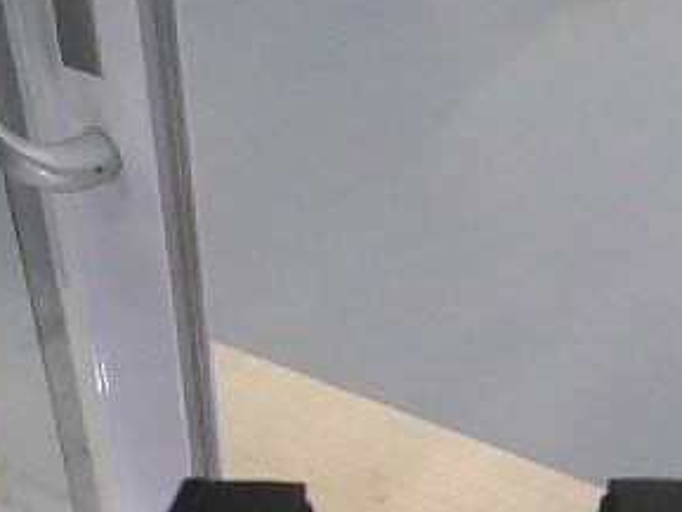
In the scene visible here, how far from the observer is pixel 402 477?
145.6 centimetres

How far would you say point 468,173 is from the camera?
6.821 feet

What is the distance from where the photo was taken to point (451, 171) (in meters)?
2.079

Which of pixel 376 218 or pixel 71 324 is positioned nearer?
pixel 71 324

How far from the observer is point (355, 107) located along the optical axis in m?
2.274

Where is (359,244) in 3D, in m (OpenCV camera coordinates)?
(0.030, -0.019, 1.896)

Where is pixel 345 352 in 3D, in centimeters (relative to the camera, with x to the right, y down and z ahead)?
(0.7, 13.8, 167.2)

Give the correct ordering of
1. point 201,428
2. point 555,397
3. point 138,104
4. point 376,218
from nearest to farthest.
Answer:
point 138,104 → point 201,428 → point 555,397 → point 376,218

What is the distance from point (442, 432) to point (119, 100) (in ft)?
3.396

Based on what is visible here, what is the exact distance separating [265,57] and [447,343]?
984 mm

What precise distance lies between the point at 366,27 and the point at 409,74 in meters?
0.235

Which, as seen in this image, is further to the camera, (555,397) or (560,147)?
(560,147)

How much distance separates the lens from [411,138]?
218.1 centimetres

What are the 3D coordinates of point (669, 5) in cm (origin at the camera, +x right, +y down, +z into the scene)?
(76.7, -58.8, 268.7)

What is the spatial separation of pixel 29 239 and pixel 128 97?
0.756ft

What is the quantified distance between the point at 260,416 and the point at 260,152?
2.306 feet

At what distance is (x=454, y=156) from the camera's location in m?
2.124

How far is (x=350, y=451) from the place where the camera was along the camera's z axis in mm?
1494

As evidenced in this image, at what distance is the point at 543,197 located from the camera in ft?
6.604

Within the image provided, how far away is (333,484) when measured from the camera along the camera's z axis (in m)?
1.449

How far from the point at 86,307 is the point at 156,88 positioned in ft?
0.555

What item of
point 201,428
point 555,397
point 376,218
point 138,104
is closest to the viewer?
point 138,104

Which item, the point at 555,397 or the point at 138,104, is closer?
the point at 138,104
